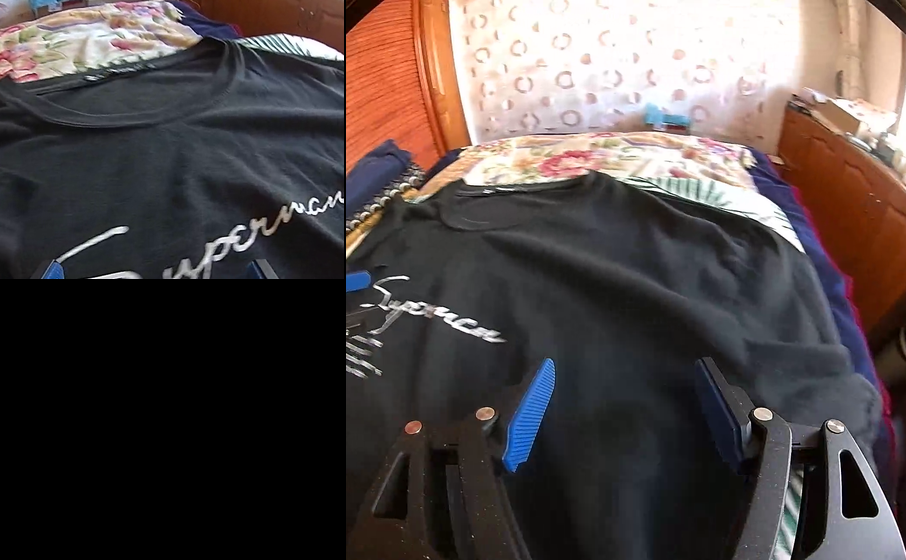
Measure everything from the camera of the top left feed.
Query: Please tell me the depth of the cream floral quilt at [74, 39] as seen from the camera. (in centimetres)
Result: 87.6
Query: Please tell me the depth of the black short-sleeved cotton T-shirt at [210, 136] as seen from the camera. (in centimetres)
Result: 18.6
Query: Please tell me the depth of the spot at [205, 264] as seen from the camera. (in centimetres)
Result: 12.2
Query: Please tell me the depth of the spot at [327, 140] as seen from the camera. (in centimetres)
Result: 19.8
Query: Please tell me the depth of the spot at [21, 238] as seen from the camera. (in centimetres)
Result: 12.0
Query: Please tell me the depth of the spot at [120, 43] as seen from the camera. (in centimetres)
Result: 85.8
